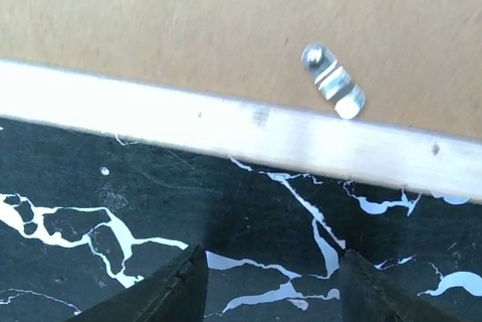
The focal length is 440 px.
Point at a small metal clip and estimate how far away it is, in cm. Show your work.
Location: (340, 92)
Endpoints: (306, 47), (358, 113)
Apparent size = √((358 - 306)² + (113 - 47)²) = 84 px
Physical size ≈ 2.5 cm
Distance = focal length × physical size / apparent size = 440 × 2.5 / 84 = 13.1 cm
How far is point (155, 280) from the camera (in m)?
0.11
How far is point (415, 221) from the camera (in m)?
0.14
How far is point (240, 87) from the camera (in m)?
0.14
